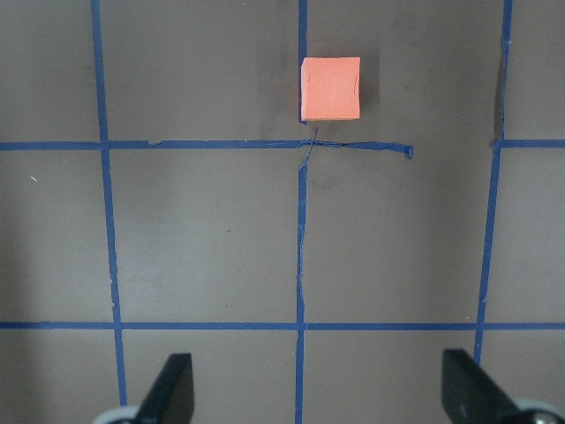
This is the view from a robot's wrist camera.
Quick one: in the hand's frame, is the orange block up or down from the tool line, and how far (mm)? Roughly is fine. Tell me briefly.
Looks like 170mm up.
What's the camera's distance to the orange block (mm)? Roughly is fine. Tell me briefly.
It's about 432mm away.
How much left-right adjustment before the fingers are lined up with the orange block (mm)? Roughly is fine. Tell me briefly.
Maybe 35mm right.
